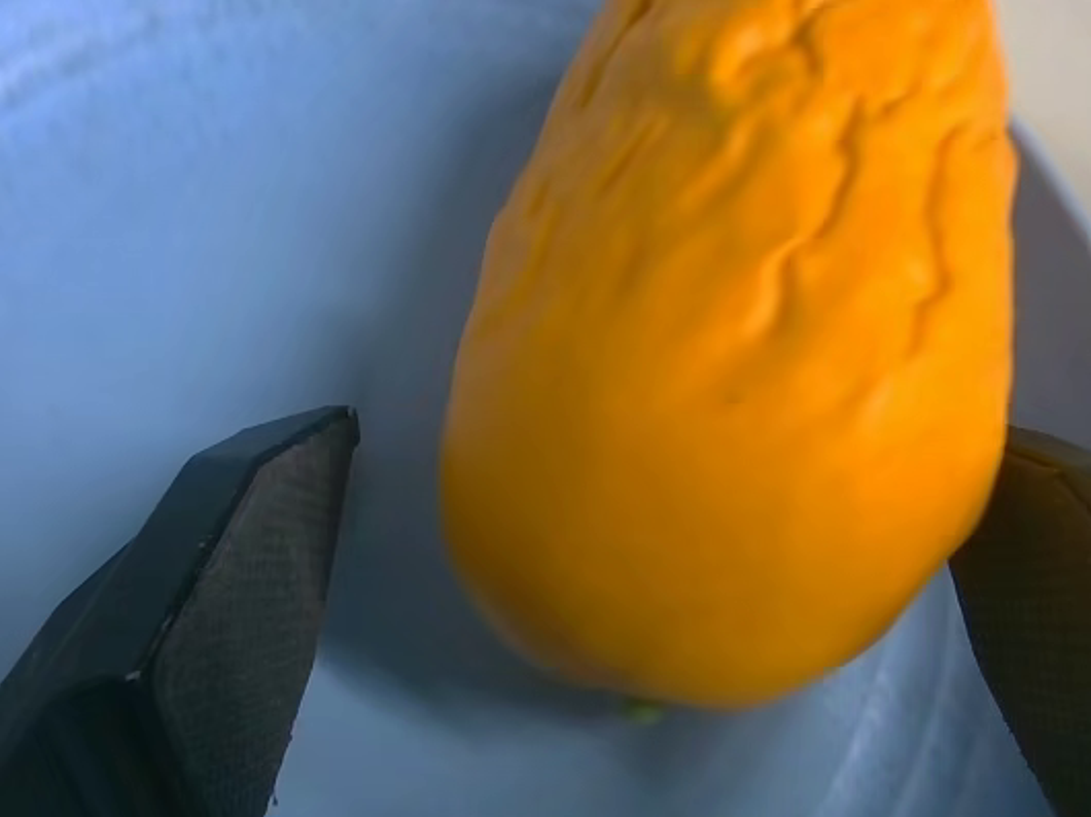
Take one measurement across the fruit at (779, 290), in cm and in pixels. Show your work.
Actual size ≈ 4.9 cm
Edge pixels: (478, 284), (1011, 296)
Size in the image = √((1011 − 478)² + (296 − 284)²) = 533 px
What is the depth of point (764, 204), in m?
0.066
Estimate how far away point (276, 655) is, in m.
0.076
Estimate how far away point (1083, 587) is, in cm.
7.0
